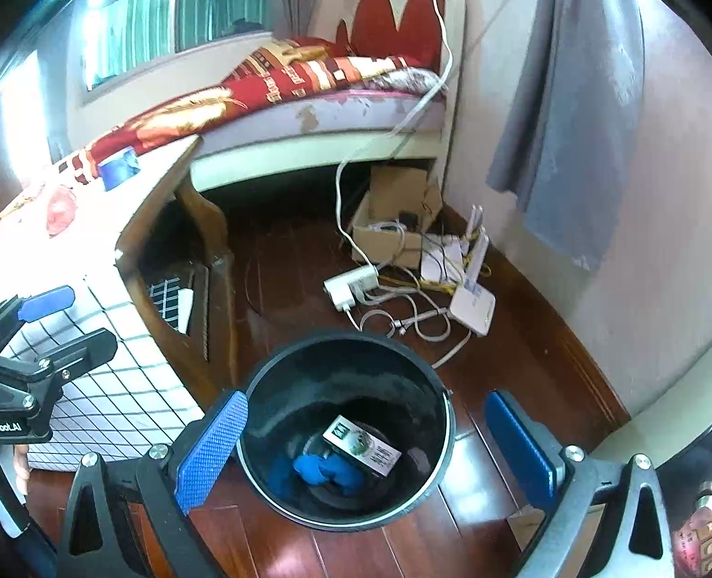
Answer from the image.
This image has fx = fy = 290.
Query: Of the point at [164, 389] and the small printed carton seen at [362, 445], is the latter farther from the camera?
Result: Yes
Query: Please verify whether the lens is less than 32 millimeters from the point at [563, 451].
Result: No
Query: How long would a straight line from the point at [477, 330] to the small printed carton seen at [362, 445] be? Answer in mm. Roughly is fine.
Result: Between the point at [477, 330] and the small printed carton seen at [362, 445], the distance is 385 millimeters.
